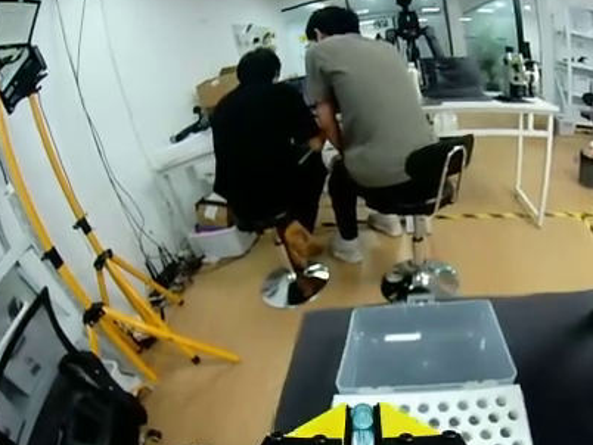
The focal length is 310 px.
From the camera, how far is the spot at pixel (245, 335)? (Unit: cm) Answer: around 142.7 centimetres
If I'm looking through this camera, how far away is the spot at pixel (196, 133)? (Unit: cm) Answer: around 186.7 centimetres
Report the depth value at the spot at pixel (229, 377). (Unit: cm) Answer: around 122.4 centimetres
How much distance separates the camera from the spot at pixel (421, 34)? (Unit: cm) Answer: around 227.1 centimetres
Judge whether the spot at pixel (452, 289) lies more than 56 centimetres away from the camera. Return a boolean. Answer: true
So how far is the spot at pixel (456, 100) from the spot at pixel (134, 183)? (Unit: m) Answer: around 2.043 metres
